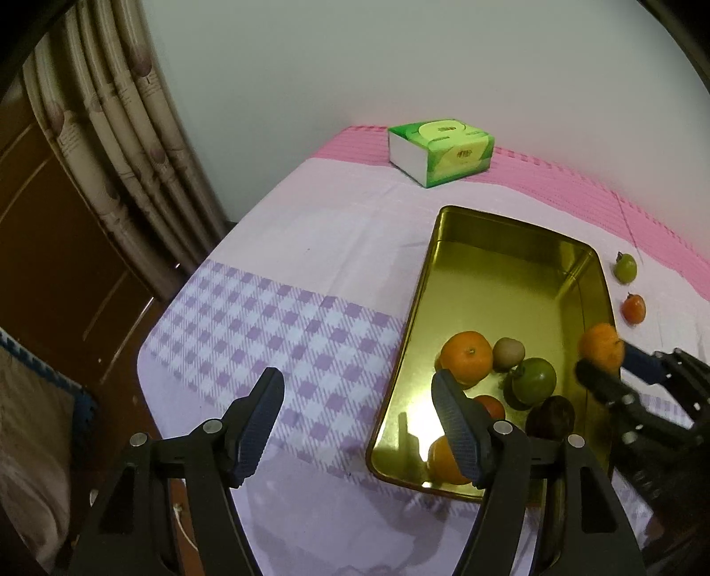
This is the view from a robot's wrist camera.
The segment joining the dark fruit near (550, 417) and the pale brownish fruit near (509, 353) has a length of 5.9 centimetres.
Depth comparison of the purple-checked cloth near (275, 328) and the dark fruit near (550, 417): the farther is the purple-checked cloth.
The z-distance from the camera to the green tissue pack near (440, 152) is 29.2 centimetres.
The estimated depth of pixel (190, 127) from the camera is 65.6 centimetres.
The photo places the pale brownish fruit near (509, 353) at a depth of 17.8 centimetres.
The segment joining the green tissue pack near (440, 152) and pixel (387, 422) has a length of 30.5 centimetres.
